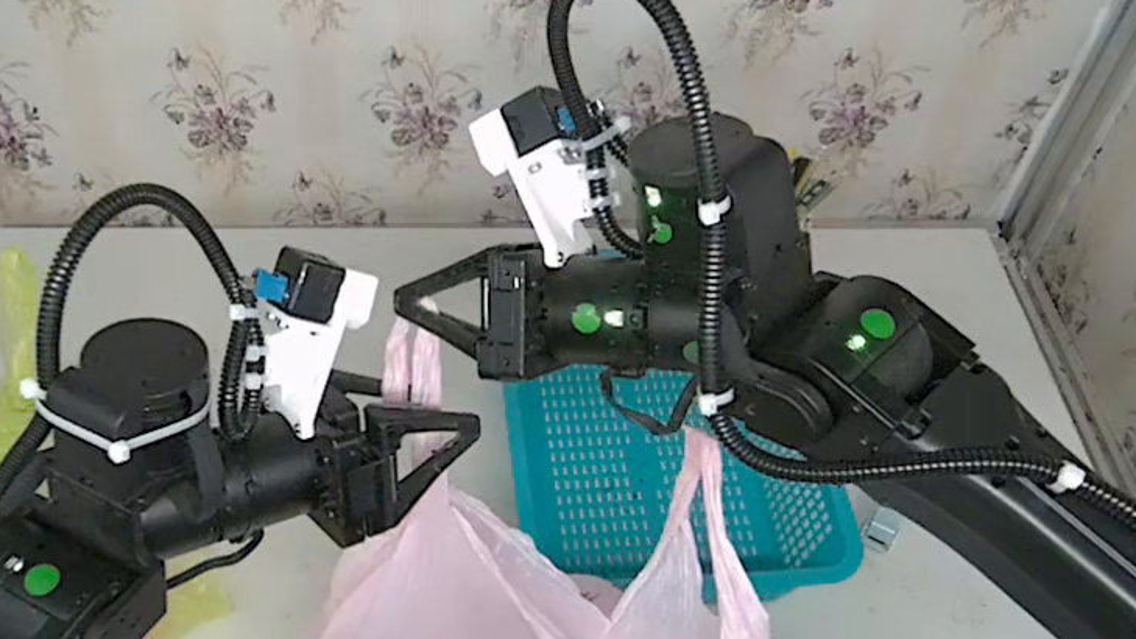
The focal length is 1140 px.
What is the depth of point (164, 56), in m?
1.104
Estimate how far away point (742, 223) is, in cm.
48.3
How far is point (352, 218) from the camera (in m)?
1.248
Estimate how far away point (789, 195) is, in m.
0.501
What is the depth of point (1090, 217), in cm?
118.3
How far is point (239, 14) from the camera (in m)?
1.067
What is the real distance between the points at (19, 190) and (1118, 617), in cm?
109.0
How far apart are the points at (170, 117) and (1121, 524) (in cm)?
93.8
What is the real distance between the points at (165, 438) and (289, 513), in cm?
10.1
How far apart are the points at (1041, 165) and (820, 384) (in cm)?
87.8
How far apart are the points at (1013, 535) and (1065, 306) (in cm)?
87.2
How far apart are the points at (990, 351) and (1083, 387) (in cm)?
11.5
